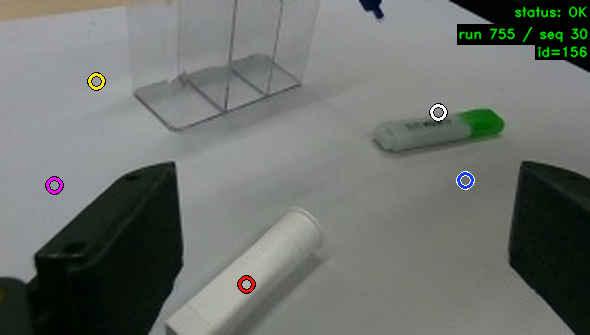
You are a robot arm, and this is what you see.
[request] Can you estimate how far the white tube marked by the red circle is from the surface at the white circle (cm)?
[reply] Approximately 25.4cm
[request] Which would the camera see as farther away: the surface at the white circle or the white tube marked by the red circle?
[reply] The surface at the white circle
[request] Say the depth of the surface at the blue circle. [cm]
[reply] Approximately 32.2cm
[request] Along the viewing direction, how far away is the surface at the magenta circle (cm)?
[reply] Approximately 25.7cm
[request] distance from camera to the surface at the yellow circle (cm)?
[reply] Approximately 33.7cm
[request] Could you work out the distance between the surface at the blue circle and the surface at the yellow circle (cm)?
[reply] Approximately 28.2cm
